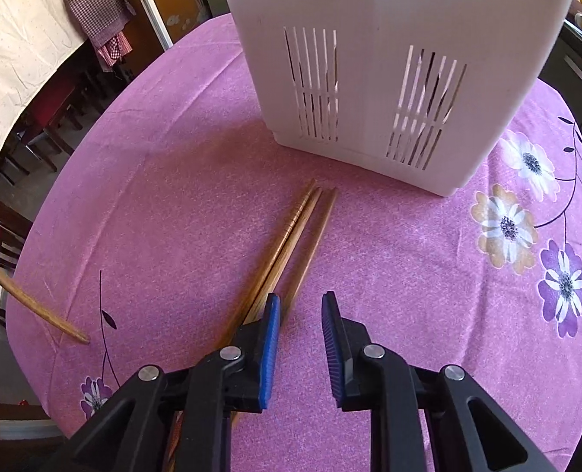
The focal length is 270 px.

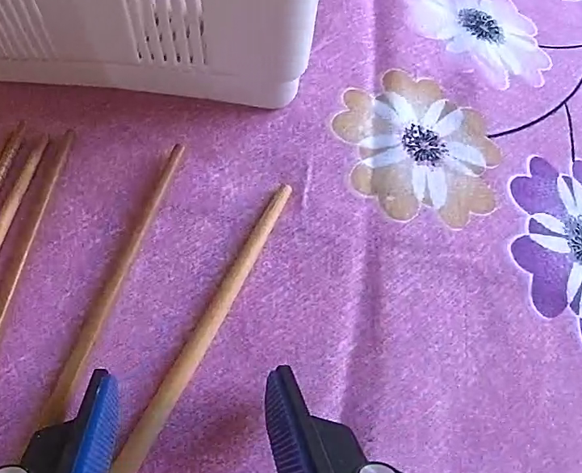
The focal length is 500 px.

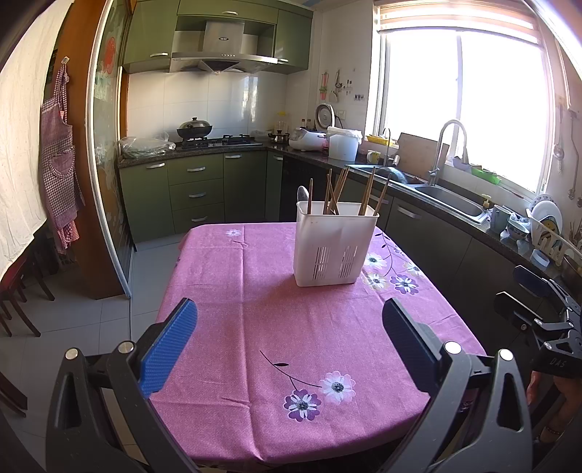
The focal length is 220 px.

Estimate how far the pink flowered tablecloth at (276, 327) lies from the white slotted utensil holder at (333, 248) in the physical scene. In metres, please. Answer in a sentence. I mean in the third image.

It comes to 0.169 m.

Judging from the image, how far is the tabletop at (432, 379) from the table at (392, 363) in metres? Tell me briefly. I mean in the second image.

About 0.013 m.

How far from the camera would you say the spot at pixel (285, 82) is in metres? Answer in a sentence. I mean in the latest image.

That's 2.120 m.

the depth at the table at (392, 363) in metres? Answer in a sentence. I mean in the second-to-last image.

It's roughly 0.137 m from the lens.

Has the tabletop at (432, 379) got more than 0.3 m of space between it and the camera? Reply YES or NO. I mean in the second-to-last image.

NO

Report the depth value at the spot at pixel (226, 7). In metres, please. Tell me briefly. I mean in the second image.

Around 0.127 m.

